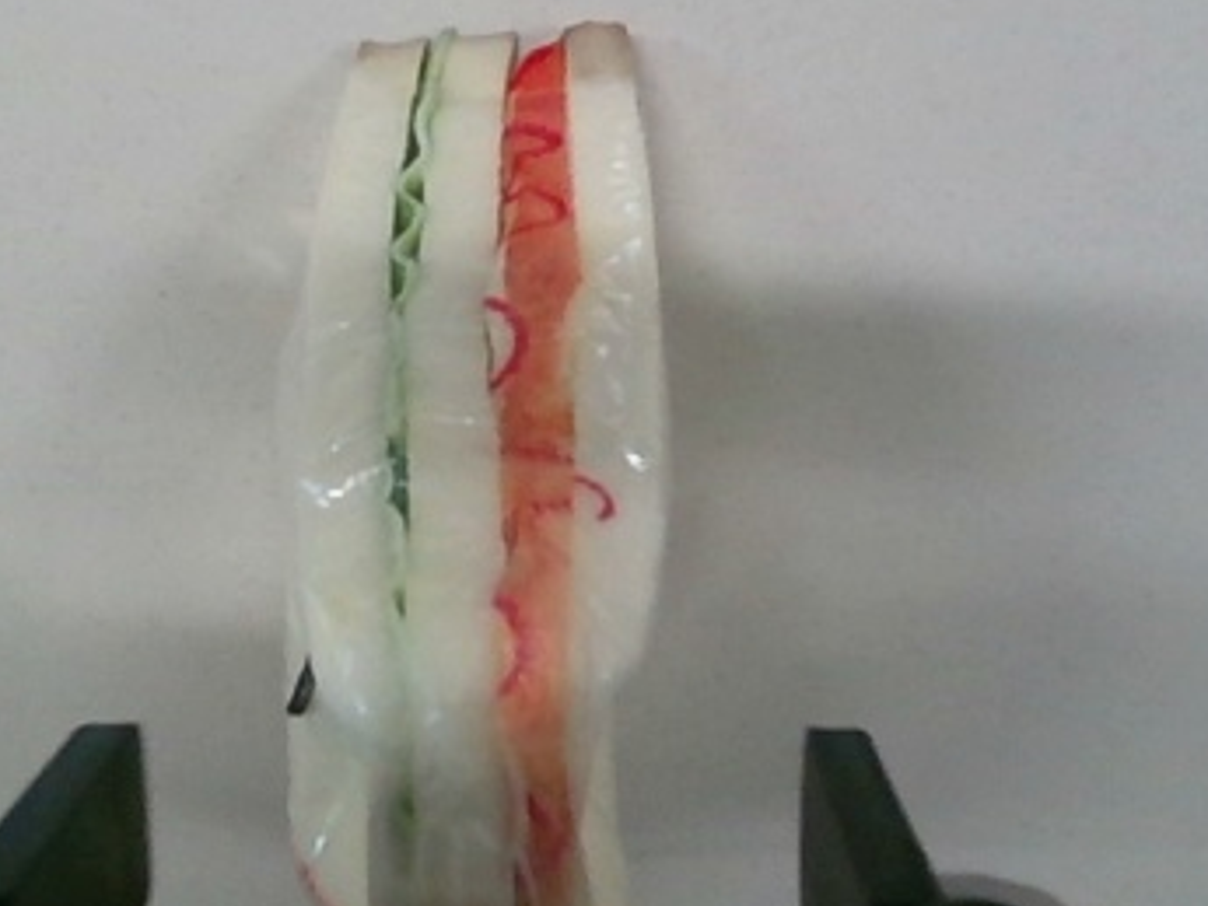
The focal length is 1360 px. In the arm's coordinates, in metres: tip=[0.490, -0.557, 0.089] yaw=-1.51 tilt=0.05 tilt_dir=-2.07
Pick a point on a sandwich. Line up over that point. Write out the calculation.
Sandwich: pixel (477, 564)
Going straight down, the gripper lands at: (483, 753)
Gap right in the picture ≈ 0.000 m
Gap up in the picture ≈ 0.021 m
Picture right, in the arm's axes = (cos(yaw), sin(yaw)) = (cos(-1.51), sin(-1.51)) = (0.061, -0.998)
Picture up, in the arm's axes = (-sin(yaw), cos(yaw)) = (0.998, 0.061)
Move = gap right × picture right + gap up × picture up = 0.000 × (0.061, -0.998) + 0.021 × (0.998, 0.061) = (0.021, 0.001) m
New position = tip + move = (0.490, -0.557) + (0.021, 0.001) = (0.511, -0.556) m
Length of the move = √(0.021² + 0.001²) = 0.021 m
Lined up already (within 0.02 m)? 0.021 ≥ 0.02, so no
